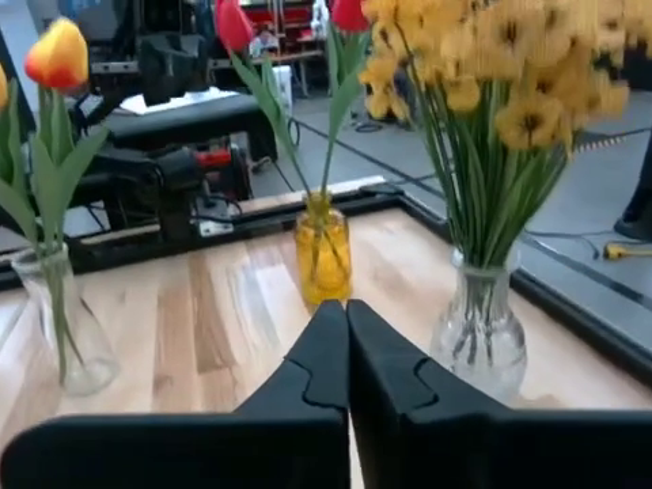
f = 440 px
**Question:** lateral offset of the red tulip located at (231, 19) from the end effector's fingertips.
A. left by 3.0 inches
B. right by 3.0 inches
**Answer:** A.

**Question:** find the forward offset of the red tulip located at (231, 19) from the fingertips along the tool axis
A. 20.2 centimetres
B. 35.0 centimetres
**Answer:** B.

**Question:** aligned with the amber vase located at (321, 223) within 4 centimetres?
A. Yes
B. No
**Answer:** B.

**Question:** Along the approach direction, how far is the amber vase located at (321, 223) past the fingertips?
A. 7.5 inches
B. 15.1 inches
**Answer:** B.

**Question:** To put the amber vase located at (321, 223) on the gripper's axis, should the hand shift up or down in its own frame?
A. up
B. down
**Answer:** B.

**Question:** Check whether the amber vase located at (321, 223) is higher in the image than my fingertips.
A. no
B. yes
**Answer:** B.

